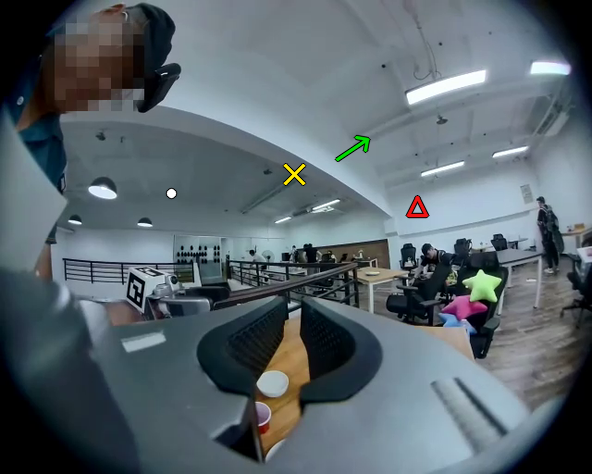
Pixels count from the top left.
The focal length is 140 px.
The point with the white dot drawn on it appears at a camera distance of 4.51 meters.
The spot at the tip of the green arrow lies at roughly 2.64 meters from the camera.
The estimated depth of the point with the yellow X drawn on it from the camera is 4.14 meters.
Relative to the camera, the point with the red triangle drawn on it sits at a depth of 4.10 meters.
